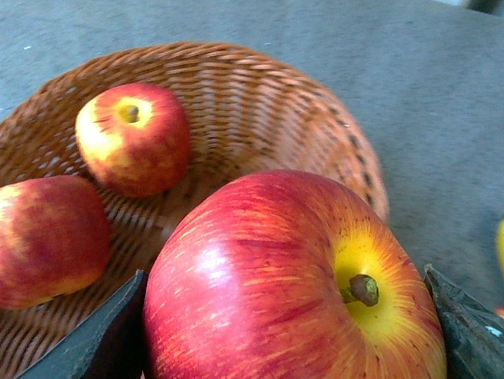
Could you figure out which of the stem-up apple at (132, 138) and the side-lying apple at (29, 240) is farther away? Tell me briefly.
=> Farther: the stem-up apple
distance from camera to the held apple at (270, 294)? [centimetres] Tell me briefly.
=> I'd estimate 6.9 centimeters.
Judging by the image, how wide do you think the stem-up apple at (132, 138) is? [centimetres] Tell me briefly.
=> I'd say 6.8 centimeters.
